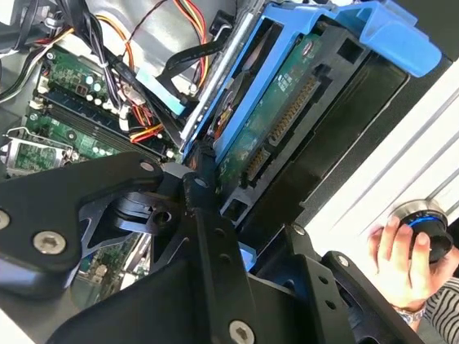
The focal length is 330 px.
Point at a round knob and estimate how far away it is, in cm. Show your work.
Location: (422, 224)
Edges: (410, 201), (440, 258)
Size in the image = √((440 - 410)² + (258 - 201)²) = 64 px
True size ≈ 7.8 cm
Distance from the camera = focal length · true size / size in the image = 330 · 7.8 / 64 = 40.2 cm
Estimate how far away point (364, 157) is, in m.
0.20
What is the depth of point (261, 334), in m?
0.07
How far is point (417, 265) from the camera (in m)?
0.38
